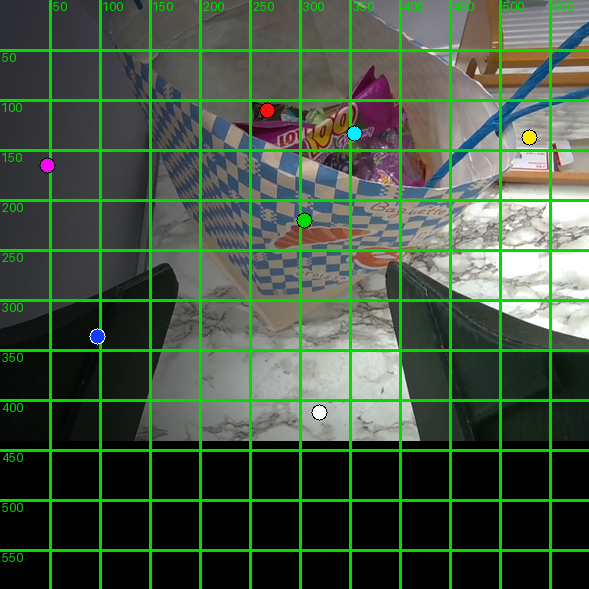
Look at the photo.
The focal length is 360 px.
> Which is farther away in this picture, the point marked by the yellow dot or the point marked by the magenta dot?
The point marked by the yellow dot.
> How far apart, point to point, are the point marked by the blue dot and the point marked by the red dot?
40.8 cm.
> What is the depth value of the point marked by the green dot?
23.0 cm.
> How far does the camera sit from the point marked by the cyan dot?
28.2 cm.
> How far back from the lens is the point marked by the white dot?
36.8 cm.
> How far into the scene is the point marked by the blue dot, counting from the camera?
9.0 cm.
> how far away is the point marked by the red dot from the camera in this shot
45.8 cm.
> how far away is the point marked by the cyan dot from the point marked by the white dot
27.9 cm.
